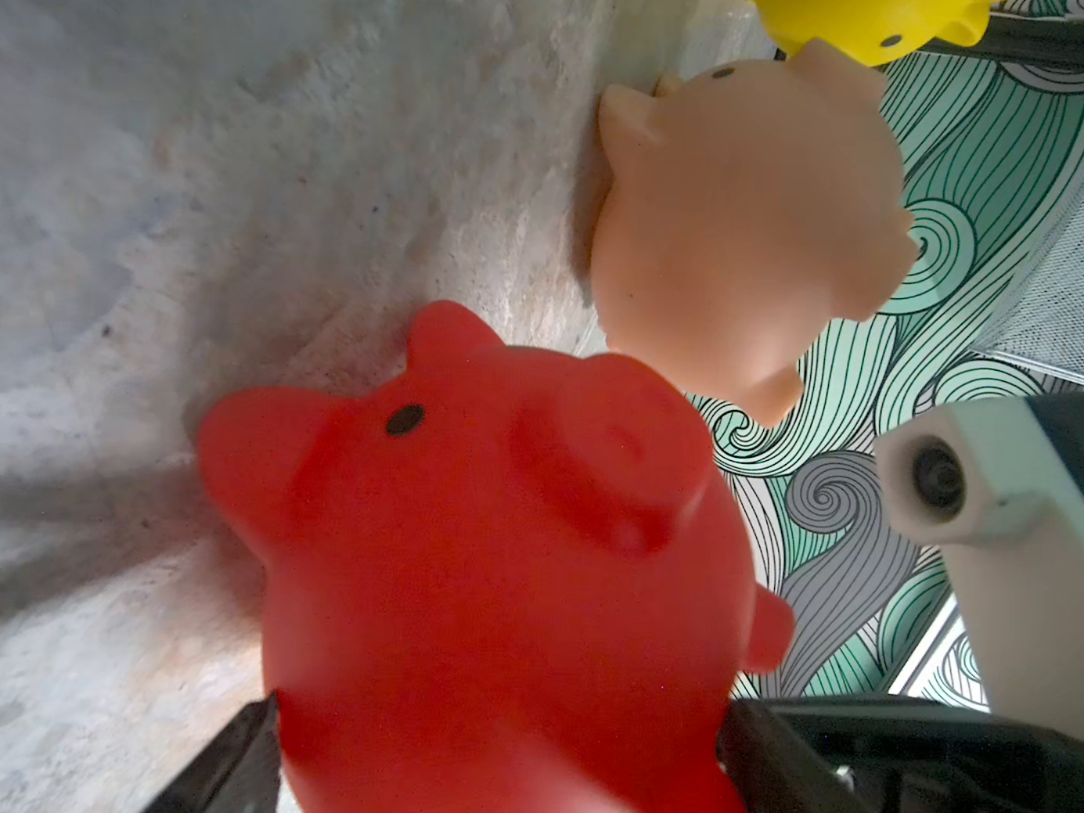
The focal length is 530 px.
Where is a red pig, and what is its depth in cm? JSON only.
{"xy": [517, 606], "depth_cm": 7.7}
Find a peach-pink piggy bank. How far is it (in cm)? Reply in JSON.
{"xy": [752, 241], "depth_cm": 17.2}
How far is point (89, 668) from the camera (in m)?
0.10
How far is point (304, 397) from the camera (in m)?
0.11
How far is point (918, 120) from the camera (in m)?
0.66
